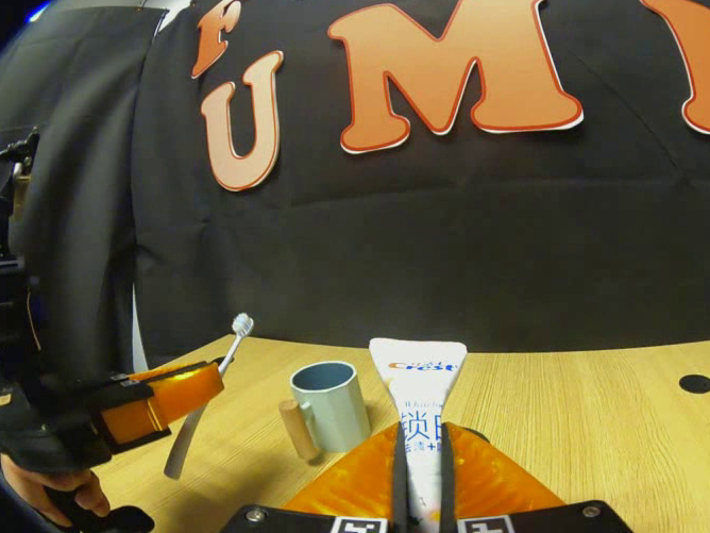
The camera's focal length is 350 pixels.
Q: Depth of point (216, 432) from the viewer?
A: 37.6 centimeters
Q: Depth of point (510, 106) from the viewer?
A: 35.8 centimeters
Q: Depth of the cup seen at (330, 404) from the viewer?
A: 29.9 centimeters
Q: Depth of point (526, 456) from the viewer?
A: 24.1 centimeters
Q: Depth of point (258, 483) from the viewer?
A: 27.2 centimeters
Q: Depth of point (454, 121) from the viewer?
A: 40.7 centimeters
